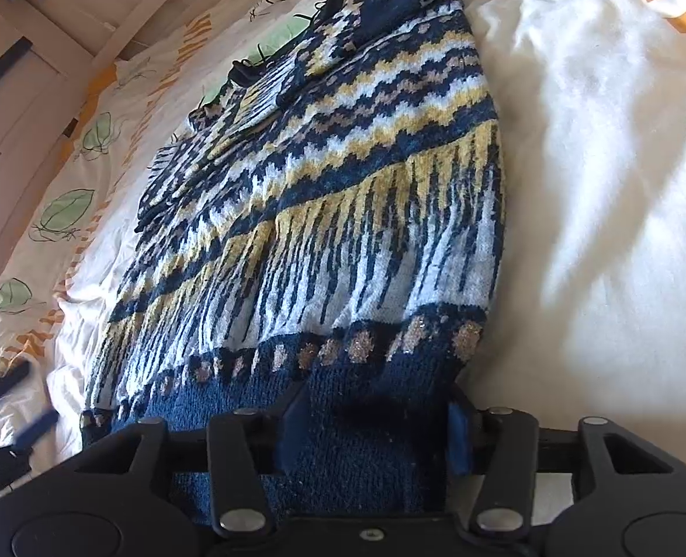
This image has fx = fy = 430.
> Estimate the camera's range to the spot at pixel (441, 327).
13.1 centimetres
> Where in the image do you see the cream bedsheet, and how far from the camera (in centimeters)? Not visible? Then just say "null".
(632, 214), 11.9 centimetres
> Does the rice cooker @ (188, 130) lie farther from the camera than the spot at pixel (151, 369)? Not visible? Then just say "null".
null
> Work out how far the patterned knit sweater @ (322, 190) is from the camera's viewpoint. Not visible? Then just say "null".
23.4 centimetres
